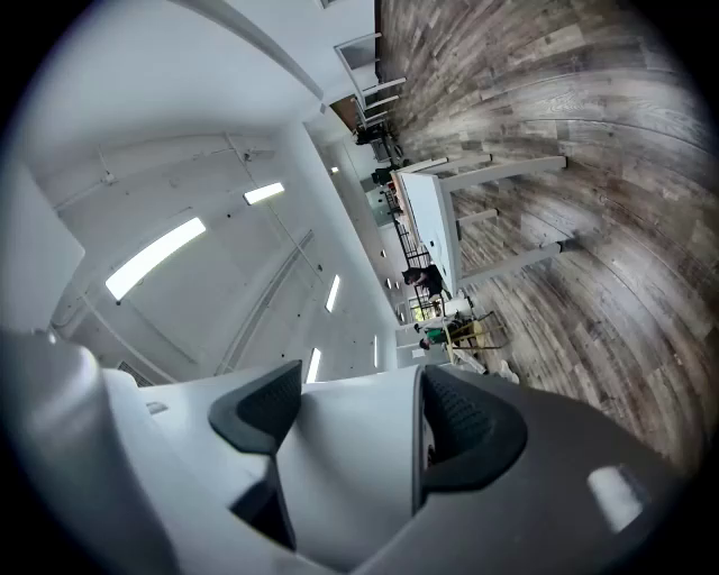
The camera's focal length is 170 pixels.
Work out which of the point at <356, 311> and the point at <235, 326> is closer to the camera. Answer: the point at <235, 326>
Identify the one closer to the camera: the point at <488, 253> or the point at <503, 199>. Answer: the point at <503, 199>
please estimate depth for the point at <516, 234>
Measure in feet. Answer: 3.3 ft
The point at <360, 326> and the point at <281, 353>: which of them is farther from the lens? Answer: the point at <360, 326>
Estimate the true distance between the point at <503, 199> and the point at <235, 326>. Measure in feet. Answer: 10.8 ft
